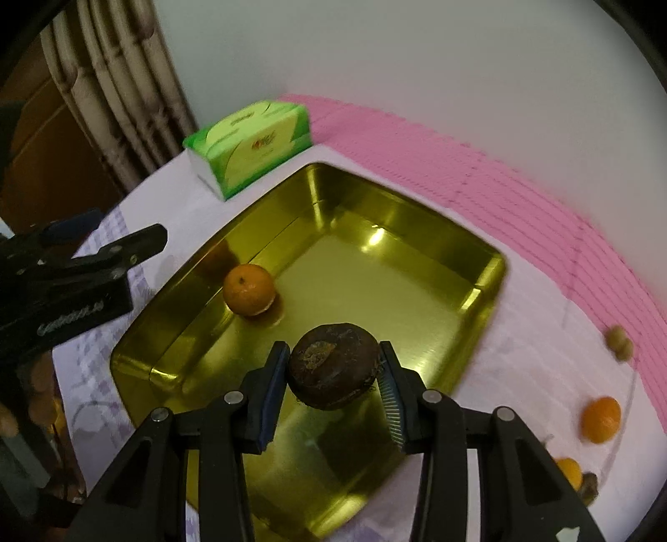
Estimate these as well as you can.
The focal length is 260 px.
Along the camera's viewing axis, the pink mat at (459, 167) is 260 millimeters out.
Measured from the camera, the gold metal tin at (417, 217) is 179 millimeters away.
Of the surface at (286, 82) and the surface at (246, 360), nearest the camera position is the surface at (246, 360).
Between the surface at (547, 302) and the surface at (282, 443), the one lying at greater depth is the surface at (547, 302).
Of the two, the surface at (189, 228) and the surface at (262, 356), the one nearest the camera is the surface at (262, 356).
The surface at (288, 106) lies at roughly 251 millimeters from the camera.
